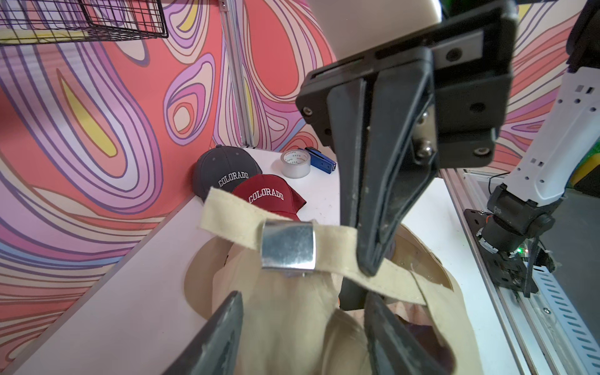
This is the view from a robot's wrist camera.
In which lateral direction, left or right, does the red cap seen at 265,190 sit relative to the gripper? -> left
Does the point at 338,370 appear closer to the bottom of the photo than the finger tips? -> yes
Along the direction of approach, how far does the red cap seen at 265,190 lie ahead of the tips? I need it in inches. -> 13.7 inches
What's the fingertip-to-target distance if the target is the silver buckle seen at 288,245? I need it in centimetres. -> 3.0 centimetres
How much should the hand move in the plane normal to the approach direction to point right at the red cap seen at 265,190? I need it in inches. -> 3.1 inches to the left / 5.3 inches down
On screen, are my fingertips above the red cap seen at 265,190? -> no
